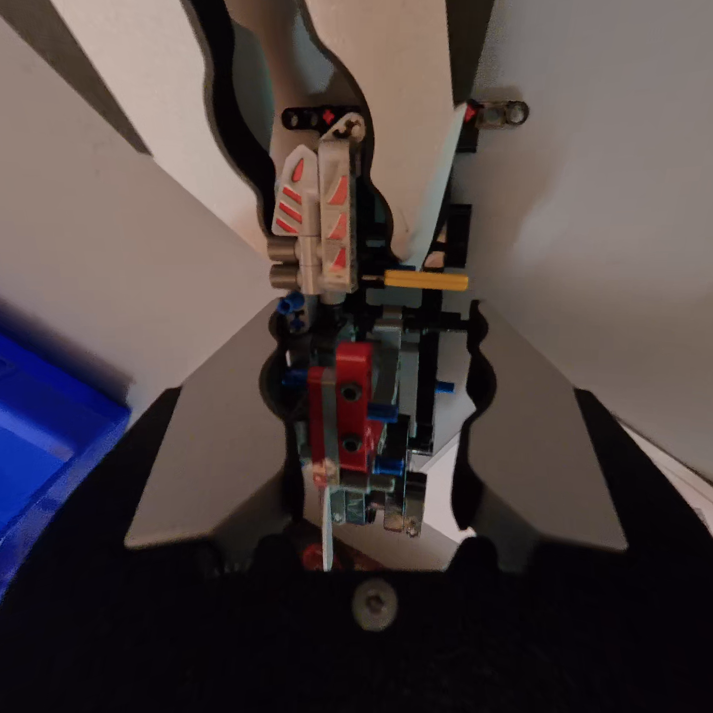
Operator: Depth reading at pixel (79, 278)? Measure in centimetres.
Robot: 22.3
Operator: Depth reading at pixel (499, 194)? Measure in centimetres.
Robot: 14.8
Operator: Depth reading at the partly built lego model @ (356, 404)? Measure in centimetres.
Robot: 10.3
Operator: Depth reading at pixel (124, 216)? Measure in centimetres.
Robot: 19.6
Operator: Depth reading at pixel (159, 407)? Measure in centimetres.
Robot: 8.9
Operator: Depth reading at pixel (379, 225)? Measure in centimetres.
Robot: 12.3
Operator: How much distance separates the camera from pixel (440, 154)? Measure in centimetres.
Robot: 8.8
